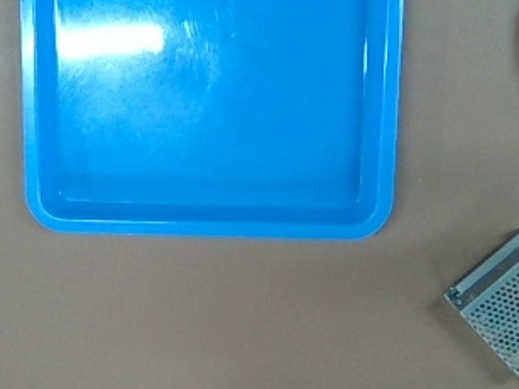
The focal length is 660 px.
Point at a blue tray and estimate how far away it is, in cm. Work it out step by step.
Position in the image: (213, 75)
Endpoints: (24, 86), (398, 86)
Size in the image = 398 - 24 = 374 px
True size ~ 33.1 cm
Distance = focal length * true size / size in the image = 660 * 33.1 / 374 = 58.4 cm
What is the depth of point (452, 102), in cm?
60.1
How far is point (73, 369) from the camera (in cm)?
65.4
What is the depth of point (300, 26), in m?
0.595
